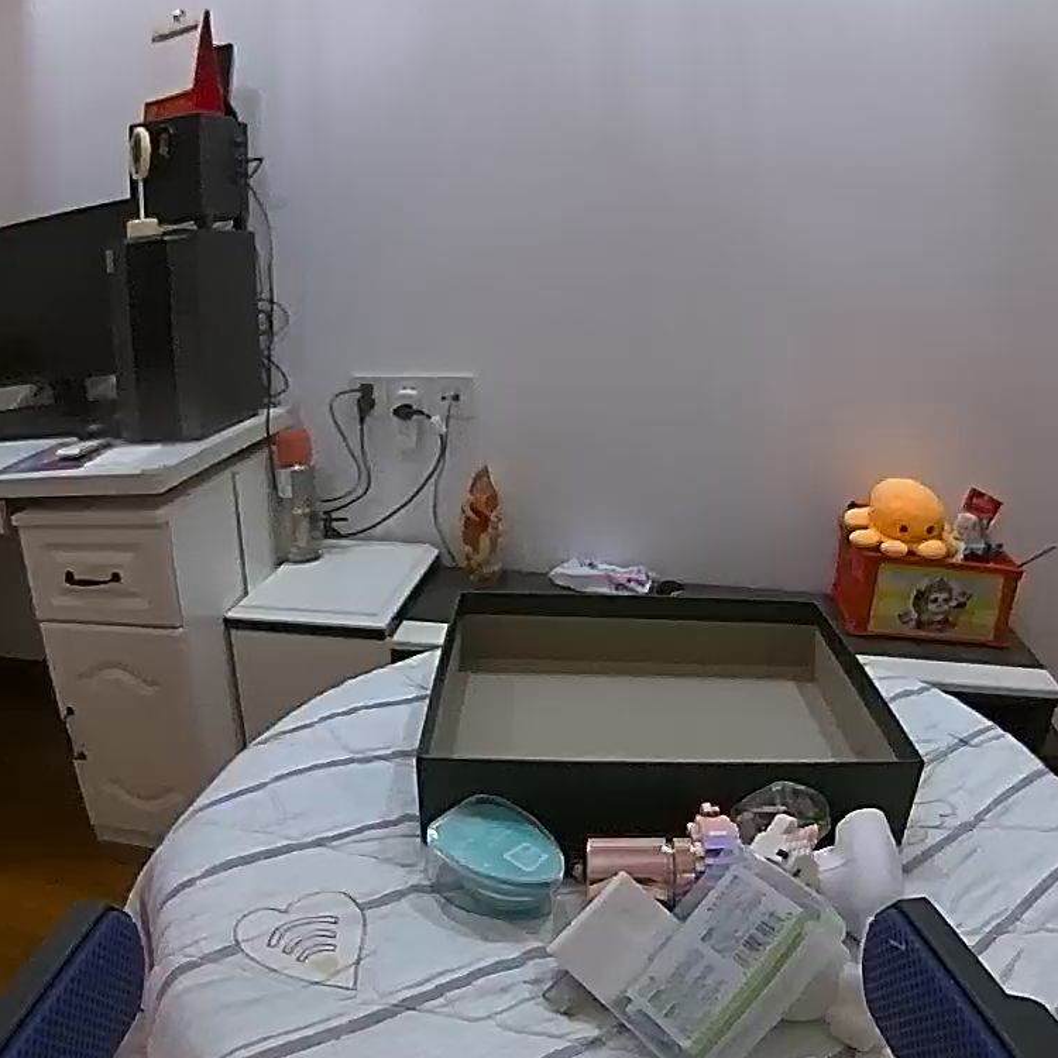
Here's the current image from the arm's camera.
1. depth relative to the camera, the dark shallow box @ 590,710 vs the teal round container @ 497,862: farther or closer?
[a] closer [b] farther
b
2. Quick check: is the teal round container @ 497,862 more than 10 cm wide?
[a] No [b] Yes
a
